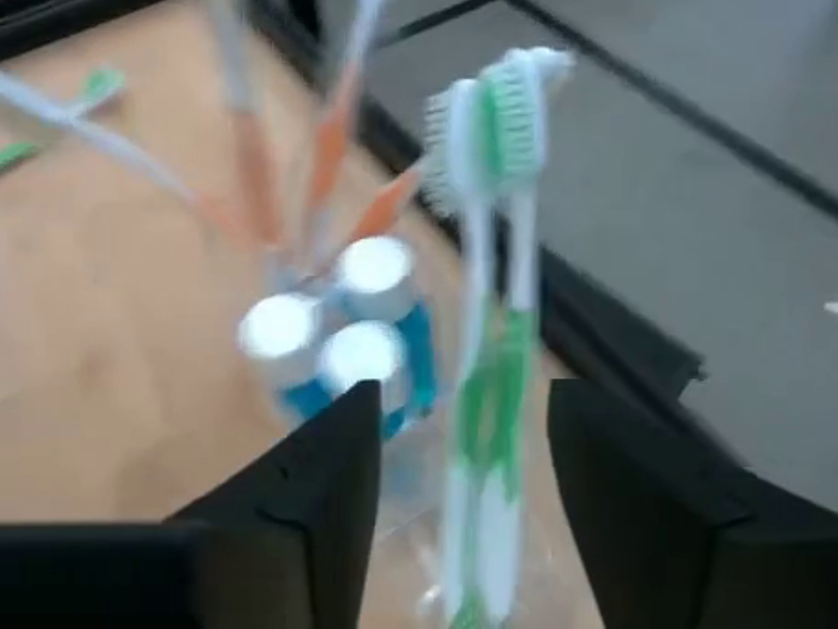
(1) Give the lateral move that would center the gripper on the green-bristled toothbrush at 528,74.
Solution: right: 1.5 cm
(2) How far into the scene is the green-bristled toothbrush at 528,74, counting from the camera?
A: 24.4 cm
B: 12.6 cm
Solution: B
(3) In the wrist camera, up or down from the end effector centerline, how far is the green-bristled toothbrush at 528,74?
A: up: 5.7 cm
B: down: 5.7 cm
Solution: A
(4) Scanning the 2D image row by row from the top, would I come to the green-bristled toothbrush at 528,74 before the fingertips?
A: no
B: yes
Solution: B
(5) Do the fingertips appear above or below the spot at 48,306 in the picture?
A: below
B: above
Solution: A
